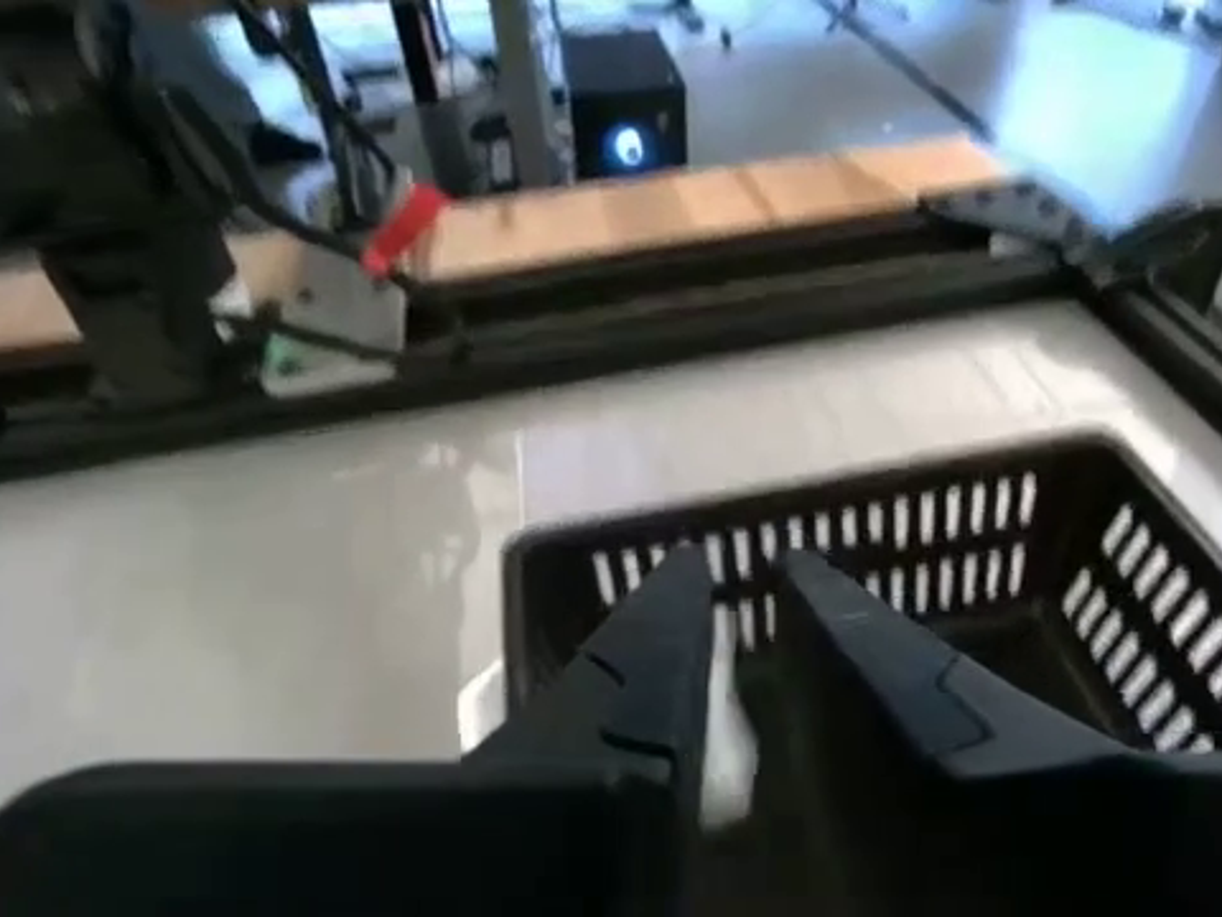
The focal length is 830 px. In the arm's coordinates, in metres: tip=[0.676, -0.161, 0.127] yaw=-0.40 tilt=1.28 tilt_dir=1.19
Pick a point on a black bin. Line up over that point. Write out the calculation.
Black bin: pixel (1144, 635)
Going straight down, the gripper lands: below the image
Offset right in the image ≈ 0.094 m
Offset up in the image ≈ 0.055 m
Image right, in the arm's axes = (cos(yaw), sin(yaw)) = (cos(-0.40), sin(-0.40)) = (0.921, -0.389)
Image up, in the arm's axes = (-sin(yaw), cos(yaw)) = (0.389, 0.921)
Move = offset right * image right + offset up * image up = 0.094 * (0.921, -0.389) + 0.055 * (0.389, 0.921) = (0.108, 0.014) m
New position = tip + move = (0.676, -0.161) + (0.108, 0.014) = (0.784, -0.147) m
Distance to move = sqrt(0.108^2 + 0.014^2) = 0.109 m
Lined up already (within 0.02 m)? 0.109 >= 0.02, so no
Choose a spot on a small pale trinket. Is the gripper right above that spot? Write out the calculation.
Small pale trinket: pixel (731, 739)
Going straight down, the gripper lands: below the image
Offset right in the image ≈ -0.004 m
Offset up in the image ≈ 0.046 m
Image right, in the arm's axes = (cos(yaw), sin(yaw)) = (cos(-0.40), sin(-0.40)) = (0.921, -0.389)
Image up, in the arm's axes = (-sin(yaw), cos(yaw)) = (0.389, 0.921)
Move = offset right * image right + offset up * image up = -0.004 * (0.921, -0.389) + 0.046 * (0.389, 0.921) = (0.014, 0.044) m
New position = tip + move = (0.676, -0.161) + (0.014, 0.044) = (0.690, -0.117) m
Distance to move = sqrt(0.014^2 + 0.044^2) = 0.046 m
Lined up (within 0.02 m)? 0.046 >= 0.02, so no
